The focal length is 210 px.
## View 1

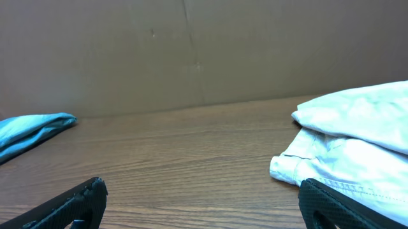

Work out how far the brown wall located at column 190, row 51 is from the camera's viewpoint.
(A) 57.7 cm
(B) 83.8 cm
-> (A) 57.7 cm
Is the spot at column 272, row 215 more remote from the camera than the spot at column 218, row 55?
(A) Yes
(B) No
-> (B) No
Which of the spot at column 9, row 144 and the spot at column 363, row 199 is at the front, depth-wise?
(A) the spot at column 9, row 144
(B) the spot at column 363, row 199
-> (B) the spot at column 363, row 199
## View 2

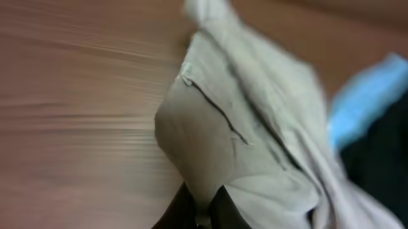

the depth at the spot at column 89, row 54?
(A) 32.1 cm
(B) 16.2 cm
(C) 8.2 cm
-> (A) 32.1 cm
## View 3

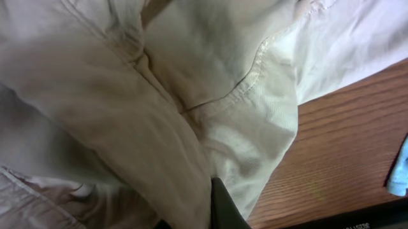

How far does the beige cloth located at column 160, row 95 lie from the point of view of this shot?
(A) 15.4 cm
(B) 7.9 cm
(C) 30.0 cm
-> (A) 15.4 cm
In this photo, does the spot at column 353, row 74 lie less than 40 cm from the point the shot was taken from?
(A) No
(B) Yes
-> (B) Yes
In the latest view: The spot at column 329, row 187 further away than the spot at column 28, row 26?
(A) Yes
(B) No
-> (A) Yes
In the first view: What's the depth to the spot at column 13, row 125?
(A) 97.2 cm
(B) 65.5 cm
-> (B) 65.5 cm
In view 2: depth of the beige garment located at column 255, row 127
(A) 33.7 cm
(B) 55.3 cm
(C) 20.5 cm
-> (A) 33.7 cm
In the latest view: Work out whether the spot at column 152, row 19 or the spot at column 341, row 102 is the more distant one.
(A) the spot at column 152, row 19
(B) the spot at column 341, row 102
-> (B) the spot at column 341, row 102
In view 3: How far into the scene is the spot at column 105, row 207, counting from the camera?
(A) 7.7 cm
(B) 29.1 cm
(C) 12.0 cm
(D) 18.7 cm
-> (D) 18.7 cm
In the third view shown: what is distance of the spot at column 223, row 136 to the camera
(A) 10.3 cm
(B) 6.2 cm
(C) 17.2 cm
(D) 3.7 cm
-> (C) 17.2 cm
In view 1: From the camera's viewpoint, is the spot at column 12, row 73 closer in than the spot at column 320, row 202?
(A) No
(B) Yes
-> (A) No
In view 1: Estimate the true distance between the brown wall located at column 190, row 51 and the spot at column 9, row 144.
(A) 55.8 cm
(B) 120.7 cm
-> (A) 55.8 cm
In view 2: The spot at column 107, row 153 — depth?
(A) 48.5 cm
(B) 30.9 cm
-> (B) 30.9 cm
